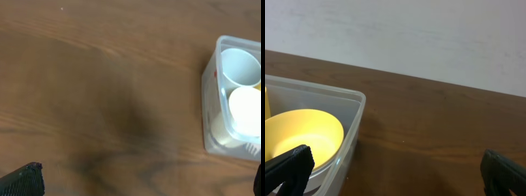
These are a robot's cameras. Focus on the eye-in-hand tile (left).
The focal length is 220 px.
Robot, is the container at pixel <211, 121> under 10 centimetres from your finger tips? no
